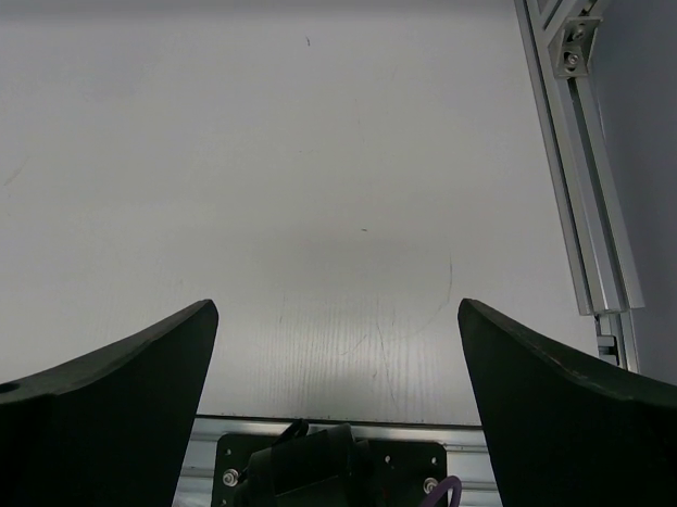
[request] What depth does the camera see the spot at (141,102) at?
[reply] 481 mm
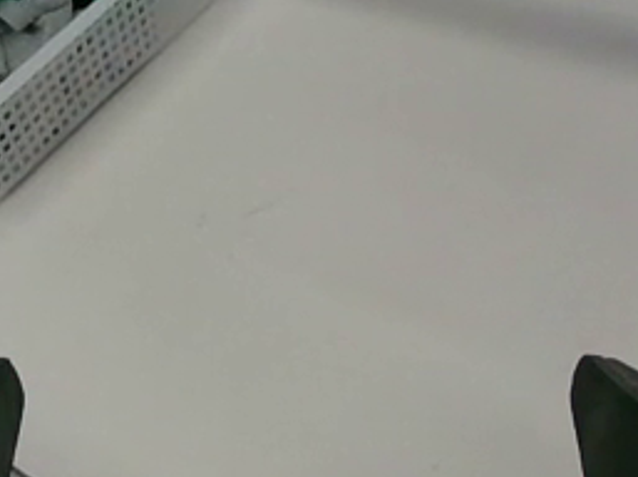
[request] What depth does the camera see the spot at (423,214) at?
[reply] 650 mm
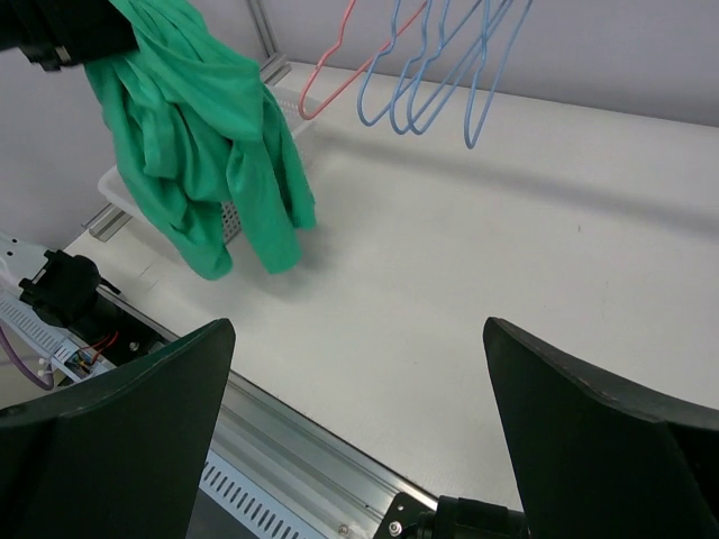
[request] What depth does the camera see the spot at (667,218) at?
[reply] 612 mm
